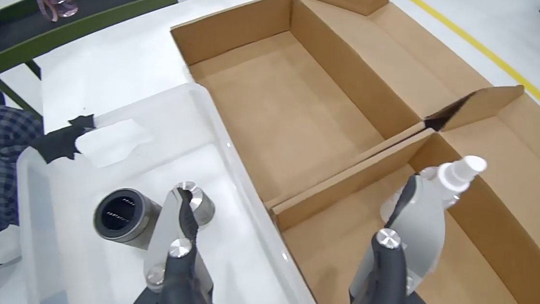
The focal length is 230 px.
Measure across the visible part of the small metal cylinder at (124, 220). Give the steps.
Real span ≈ 5.0 cm
Endpoints: (117, 241), (135, 190)
Span in the image = √((135 − 117)² + (241 − 190)²) = 54 px
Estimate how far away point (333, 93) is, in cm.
37.1
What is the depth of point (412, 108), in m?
0.277
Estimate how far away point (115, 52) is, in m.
0.416
